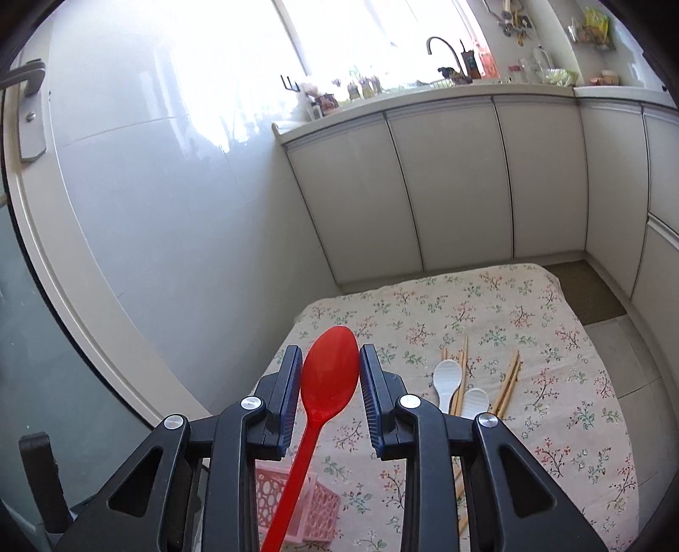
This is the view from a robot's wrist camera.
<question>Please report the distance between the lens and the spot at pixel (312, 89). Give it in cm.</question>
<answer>114.9 cm</answer>
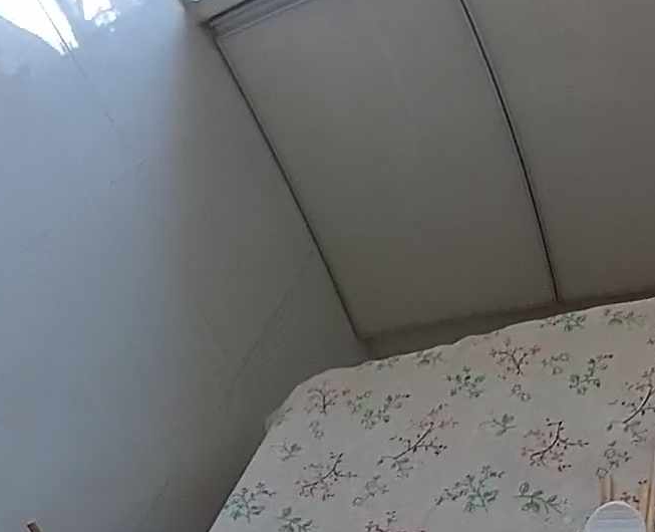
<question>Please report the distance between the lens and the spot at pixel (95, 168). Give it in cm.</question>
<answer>67.0 cm</answer>
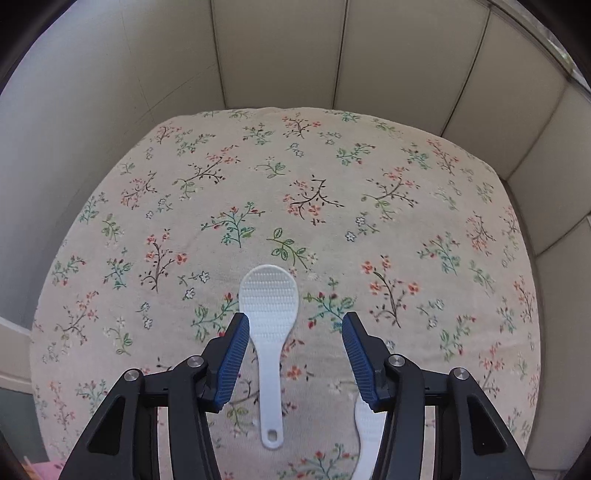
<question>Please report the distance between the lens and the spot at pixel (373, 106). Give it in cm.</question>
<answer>59.5 cm</answer>
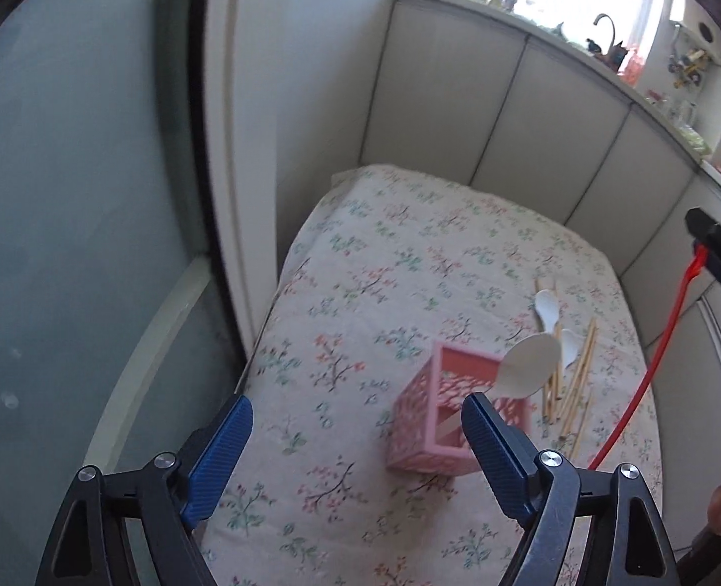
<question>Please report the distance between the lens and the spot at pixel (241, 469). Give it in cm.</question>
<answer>20.1 cm</answer>
